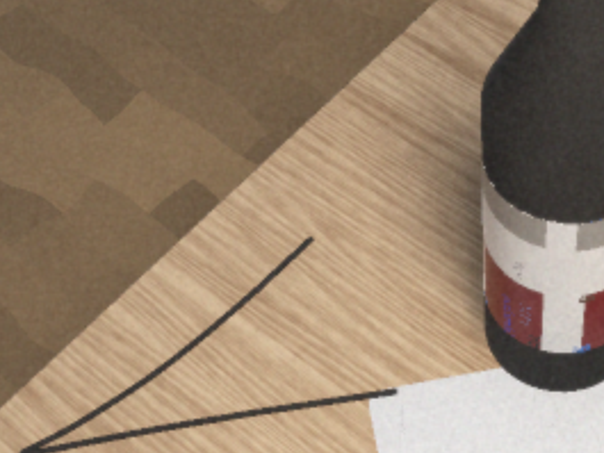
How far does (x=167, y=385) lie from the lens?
81.1cm

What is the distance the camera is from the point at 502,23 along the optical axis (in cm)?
92.0

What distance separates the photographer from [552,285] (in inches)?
27.71

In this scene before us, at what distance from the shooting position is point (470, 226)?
0.845 meters

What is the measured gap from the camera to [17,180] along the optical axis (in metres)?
1.660

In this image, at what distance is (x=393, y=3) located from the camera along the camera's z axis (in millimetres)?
1741
